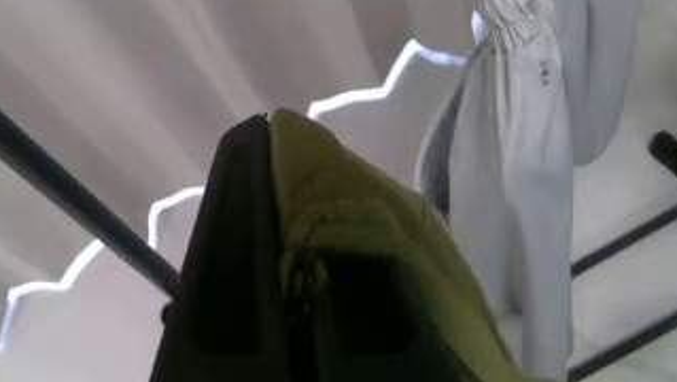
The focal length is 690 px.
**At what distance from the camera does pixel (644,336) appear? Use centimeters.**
120.4 cm.

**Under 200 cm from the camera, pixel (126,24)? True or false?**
True.

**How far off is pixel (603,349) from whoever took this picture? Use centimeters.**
120.8 cm.

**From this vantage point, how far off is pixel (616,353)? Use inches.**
That's 47.3 in.

